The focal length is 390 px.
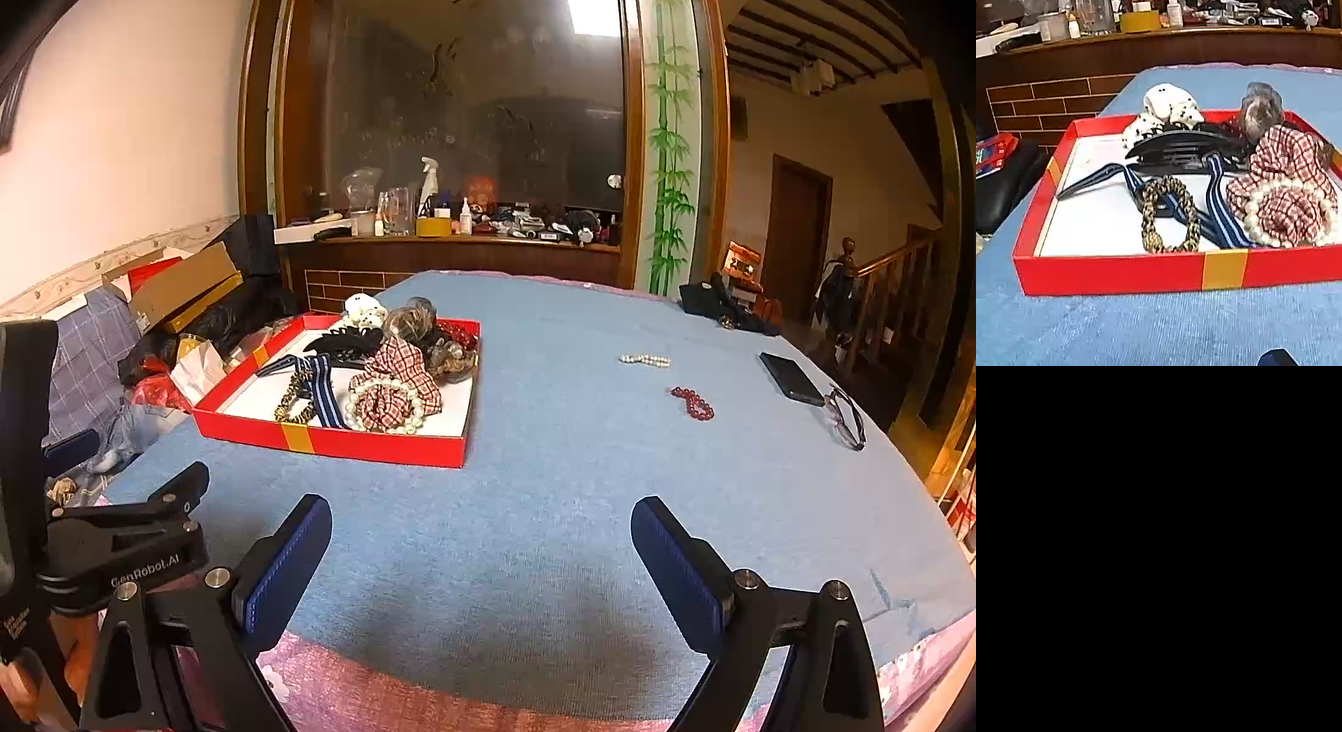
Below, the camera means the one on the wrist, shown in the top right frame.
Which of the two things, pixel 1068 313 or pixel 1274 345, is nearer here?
pixel 1274 345

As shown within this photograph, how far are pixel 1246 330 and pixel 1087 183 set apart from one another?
189 mm

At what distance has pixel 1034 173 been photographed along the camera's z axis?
1.100 metres

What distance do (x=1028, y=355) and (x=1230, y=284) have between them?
0.412 ft

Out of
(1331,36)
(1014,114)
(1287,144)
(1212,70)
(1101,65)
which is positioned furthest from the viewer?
(1014,114)

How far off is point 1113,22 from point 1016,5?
18.17 inches

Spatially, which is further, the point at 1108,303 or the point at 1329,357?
the point at 1108,303

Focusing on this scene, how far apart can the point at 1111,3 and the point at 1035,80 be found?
33.1 centimetres

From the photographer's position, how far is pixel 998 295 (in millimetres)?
236

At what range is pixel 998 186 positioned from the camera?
3.250 ft

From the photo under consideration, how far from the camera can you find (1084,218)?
0.308 metres

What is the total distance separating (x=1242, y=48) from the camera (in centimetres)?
97.2

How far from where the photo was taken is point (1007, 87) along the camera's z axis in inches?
46.20

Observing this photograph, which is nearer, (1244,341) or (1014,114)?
(1244,341)

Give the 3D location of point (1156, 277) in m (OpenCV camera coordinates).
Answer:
(-0.001, 0.055, 0.226)

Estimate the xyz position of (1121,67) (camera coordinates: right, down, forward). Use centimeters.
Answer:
(-9.5, -32.1, 105.2)

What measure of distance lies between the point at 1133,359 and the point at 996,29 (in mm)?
1301

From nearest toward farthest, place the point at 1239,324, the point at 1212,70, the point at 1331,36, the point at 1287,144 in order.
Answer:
the point at 1239,324 < the point at 1287,144 < the point at 1212,70 < the point at 1331,36

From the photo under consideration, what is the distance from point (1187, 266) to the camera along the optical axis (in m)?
0.223

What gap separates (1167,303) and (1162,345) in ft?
0.109

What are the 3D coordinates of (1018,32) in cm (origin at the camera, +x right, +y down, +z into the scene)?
(-40.7, -47.7, 109.3)

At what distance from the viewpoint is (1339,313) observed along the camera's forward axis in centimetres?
20.9

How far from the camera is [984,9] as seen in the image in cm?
125.7
